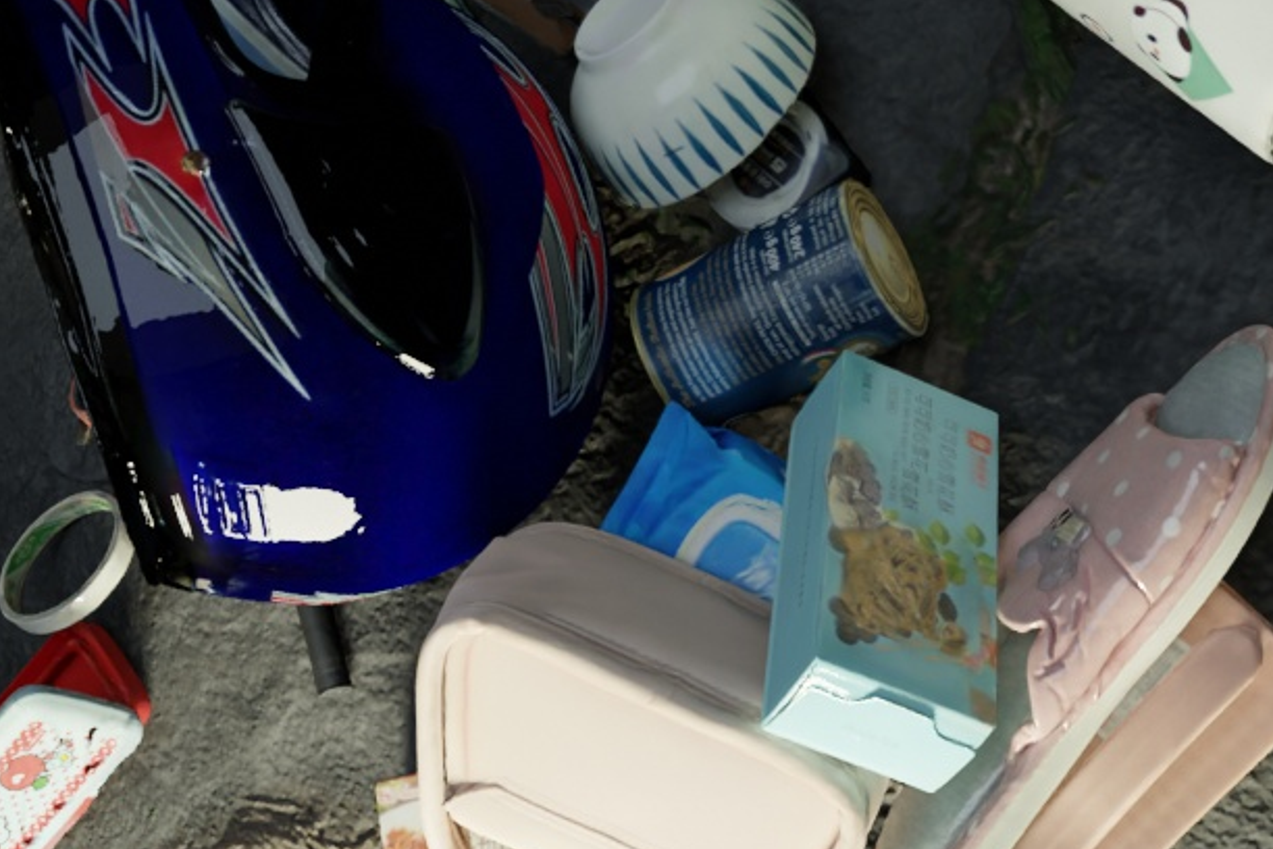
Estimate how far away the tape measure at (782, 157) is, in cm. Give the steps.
Opposite edges: (733, 229), (836, 130)
Actual size ~ 6.5 cm
Size in pixels = sqrt((836 - 733)**2 + (229 - 130)**2) = 143 px
Focal length ~ 1910 px
Distance = focal length * actual size / size in pixels = 1910 * 6.5 / 143 = 86.8 cm
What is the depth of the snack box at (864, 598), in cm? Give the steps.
Opposite edges: (911, 376), (873, 773)
Actual size ~ 15.6 cm
Size in pixels = sqrt((911 - 873)**2 + (773 - 376)**2) = 399 px
Distance = focal length * actual size / size in pixels = 1910 * 15.6 / 399 = 74.7 cm
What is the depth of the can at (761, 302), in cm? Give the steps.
Opposite edges: (648, 376), (904, 246)
Actual size ~ 12.6 cm
Size in pixels = sqrt((904 - 648)**2 + (376 - 246)**2) = 287 px
Distance = focal length * actual size / size in pixels = 1910 * 12.6 / 287 = 83.9 cm
